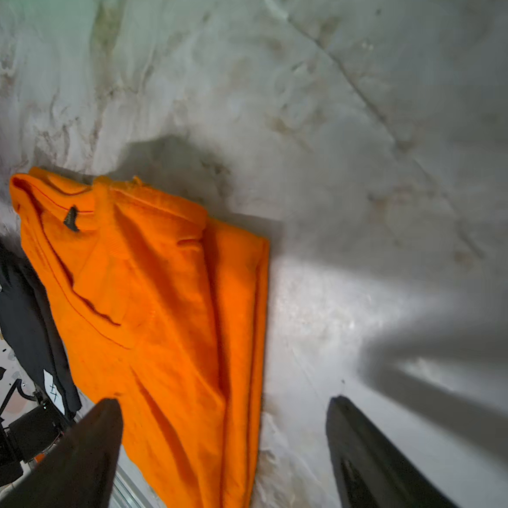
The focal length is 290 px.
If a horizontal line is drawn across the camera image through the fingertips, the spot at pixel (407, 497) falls below it.
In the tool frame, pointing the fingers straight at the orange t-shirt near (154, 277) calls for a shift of 31 mm left and 22 mm up.
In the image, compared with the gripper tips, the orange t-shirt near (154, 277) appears higher.
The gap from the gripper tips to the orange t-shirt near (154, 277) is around 56 mm.
